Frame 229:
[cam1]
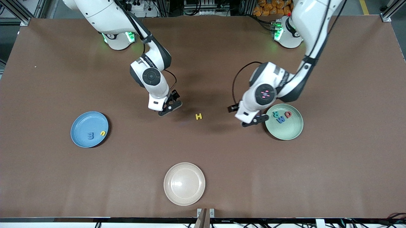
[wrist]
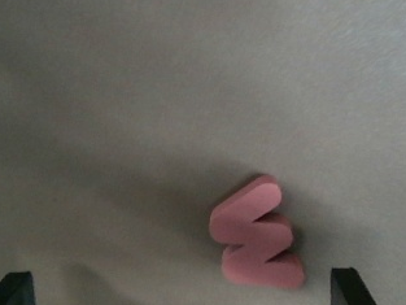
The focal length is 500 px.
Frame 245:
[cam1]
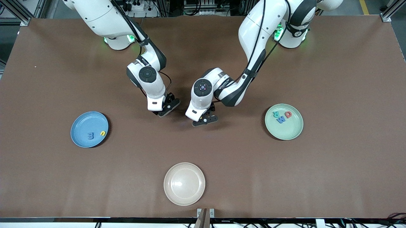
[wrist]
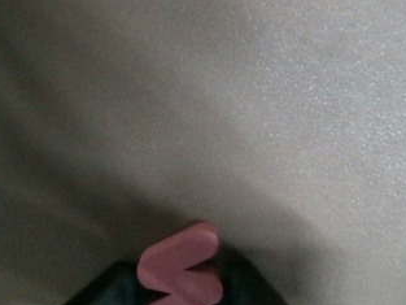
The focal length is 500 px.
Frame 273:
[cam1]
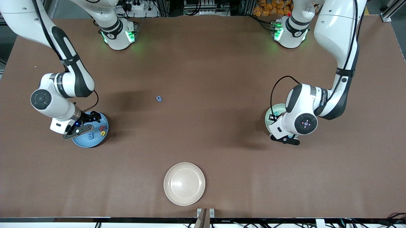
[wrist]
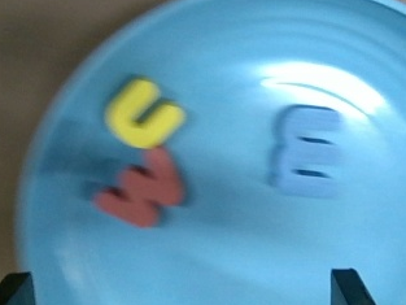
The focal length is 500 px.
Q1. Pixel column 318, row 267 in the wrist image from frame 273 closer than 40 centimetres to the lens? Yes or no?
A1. yes

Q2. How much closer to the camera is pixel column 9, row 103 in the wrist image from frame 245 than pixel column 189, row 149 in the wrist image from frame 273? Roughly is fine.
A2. 6 centimetres

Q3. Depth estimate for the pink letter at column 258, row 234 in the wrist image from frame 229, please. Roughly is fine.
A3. 16 centimetres

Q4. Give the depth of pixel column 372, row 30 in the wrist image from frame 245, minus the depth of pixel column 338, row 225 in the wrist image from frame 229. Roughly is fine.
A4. -2 centimetres

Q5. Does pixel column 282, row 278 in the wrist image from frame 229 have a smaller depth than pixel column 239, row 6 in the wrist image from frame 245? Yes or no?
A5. no

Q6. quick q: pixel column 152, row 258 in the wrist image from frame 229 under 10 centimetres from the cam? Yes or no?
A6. no

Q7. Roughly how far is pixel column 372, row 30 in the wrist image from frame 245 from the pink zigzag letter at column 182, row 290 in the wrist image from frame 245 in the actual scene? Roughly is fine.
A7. 9 centimetres

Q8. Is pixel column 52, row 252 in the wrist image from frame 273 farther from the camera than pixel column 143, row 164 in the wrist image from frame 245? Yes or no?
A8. yes

